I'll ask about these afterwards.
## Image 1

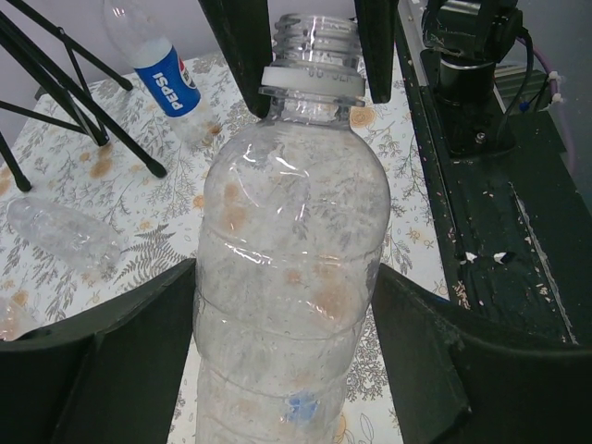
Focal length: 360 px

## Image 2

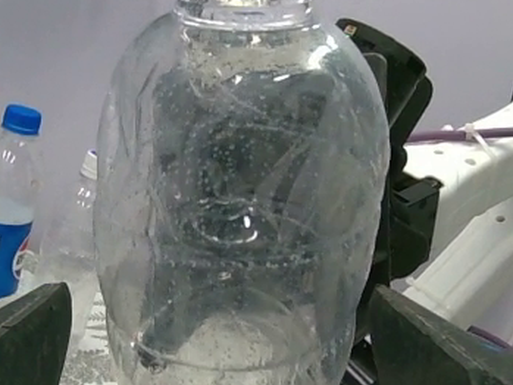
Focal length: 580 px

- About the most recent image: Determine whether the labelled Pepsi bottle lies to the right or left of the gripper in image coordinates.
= left
